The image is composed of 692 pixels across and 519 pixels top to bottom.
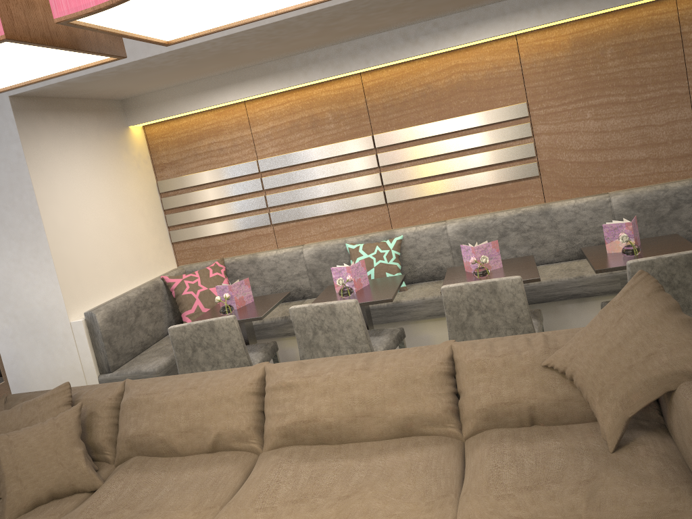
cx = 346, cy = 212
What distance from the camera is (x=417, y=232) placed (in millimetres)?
4132

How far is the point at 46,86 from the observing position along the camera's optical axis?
134 inches

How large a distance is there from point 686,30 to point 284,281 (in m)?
3.13

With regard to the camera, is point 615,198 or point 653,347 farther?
point 615,198

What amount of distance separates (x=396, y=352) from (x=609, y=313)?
2.86 ft

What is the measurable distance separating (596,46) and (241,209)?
2731 mm

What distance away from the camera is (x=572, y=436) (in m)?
1.98

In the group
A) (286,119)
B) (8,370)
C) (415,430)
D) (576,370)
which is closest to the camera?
(576,370)

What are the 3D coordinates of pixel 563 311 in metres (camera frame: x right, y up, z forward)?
(1.35, -0.61, 3.70)

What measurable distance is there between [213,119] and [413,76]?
1.55 meters

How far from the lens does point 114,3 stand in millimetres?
1266

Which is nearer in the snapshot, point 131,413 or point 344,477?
point 344,477

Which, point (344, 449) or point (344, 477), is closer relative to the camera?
point (344, 477)

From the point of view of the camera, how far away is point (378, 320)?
3.88 metres

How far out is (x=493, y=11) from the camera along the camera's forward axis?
3777mm

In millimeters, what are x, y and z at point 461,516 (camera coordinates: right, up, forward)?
(337, -885, 1739)

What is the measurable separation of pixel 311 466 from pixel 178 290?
2.34 metres

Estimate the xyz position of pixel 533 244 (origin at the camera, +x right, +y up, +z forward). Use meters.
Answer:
(1.24, -0.22, 3.96)

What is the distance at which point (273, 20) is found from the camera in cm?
300

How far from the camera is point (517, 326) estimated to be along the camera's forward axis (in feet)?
9.08

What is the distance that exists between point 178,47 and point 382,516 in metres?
2.44

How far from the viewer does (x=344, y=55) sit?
4043mm

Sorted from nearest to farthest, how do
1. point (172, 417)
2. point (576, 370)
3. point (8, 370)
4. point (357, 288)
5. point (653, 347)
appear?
point (653, 347) → point (576, 370) → point (172, 417) → point (357, 288) → point (8, 370)
